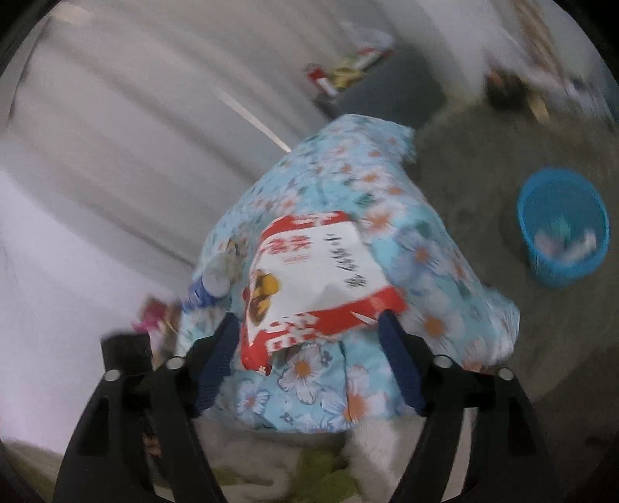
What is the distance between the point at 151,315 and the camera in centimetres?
129.1

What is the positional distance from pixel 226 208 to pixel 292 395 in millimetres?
1374

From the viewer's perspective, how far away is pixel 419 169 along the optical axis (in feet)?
2.971

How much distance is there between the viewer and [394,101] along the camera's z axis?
88.8cm

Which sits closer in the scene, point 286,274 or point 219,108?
point 286,274

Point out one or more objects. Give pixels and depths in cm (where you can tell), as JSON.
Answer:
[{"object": "packet", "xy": [310, 279], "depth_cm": 23.8}, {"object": "bottle", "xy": [209, 283], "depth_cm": 40.5}, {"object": "cloth", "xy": [426, 271], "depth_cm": 20.1}, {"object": "blue basket", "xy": [526, 217]}, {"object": "floor", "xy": [484, 155], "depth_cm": 68.3}]

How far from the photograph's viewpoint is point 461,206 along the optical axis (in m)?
0.690

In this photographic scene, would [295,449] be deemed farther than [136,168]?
No

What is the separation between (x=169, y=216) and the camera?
1.359 meters

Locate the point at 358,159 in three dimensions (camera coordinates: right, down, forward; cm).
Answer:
(8.7, -15.9, 36.6)

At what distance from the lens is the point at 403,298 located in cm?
20.4

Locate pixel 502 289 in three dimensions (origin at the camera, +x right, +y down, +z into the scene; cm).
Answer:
(54.1, 9.4, 48.4)

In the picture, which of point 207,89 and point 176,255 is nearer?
point 207,89

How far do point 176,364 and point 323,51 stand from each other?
1450 mm

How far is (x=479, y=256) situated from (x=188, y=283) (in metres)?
1.666

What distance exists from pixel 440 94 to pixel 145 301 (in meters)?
2.194

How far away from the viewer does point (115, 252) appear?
44.32 inches

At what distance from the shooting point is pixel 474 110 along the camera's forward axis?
0.786 meters
